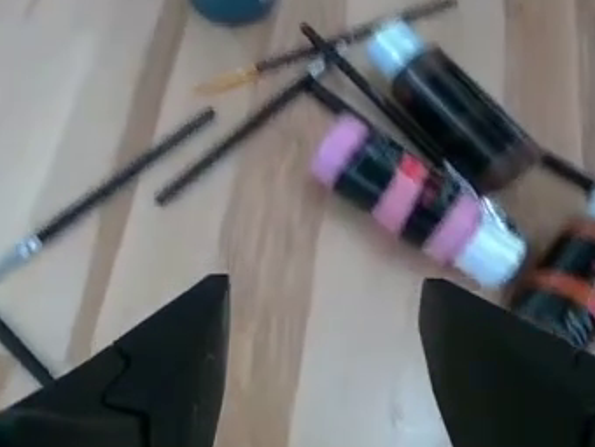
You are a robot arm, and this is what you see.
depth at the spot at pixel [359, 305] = 26.1 centimeters.
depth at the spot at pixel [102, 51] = 29.5 centimeters.
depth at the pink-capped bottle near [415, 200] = 24.9 centimeters.
